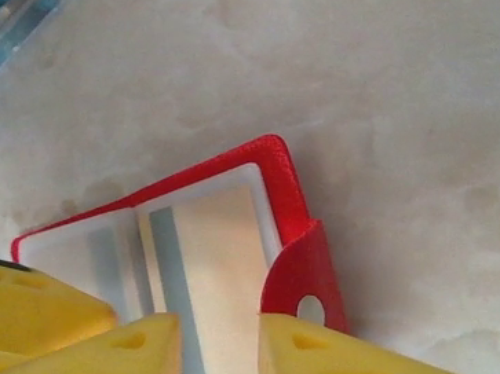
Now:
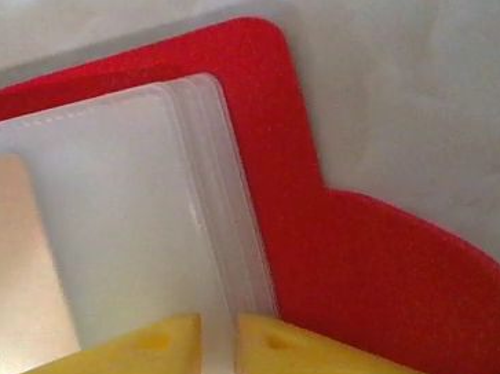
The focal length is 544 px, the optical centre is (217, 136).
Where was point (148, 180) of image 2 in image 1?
[246, 216]
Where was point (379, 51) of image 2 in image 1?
[353, 150]
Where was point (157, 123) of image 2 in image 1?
[251, 187]
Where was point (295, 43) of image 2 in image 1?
[315, 148]
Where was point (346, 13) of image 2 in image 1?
[337, 133]
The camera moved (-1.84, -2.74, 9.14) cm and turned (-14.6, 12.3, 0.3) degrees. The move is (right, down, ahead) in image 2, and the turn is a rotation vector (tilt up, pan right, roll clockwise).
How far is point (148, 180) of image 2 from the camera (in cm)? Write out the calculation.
Match in image 1: (246, 216)
Lens distortion: small
With the camera's turn undone = (246, 216) rotated by (14.6, -12.3, -0.3) degrees = (128, 76)
Shift in y = 76 - 180 = -104 px
Pixels from centre = 76 - 136 = -60 px
Depth = (focal length * move down - pixels from centre * move ahead) / shift = (544 * (-2.74) - (-60) * 9.14) / (-104) = (-1490.56 - (-548.4)) / (-104) = -942.16 / (-104) = 9.1 cm
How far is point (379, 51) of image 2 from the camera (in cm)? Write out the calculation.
Match in image 1: (353, 150)
Lens distortion: small
With the camera's turn undone = (353, 150) rotated by (14.6, -12.3, -0.3) degrees = (235, 10)
Shift in x = 235 - 379 = -144 px
Pixels from centre = 235 - 217 = 18 px
Depth = (focal length * move right - pixels from centre * move ahead) / shift = (544 * (-1.84) - 18 * 9.14) / (-144) = (-1000.96 - 164.52) / (-144) = -1165.48 / (-144) = 8.1 cm
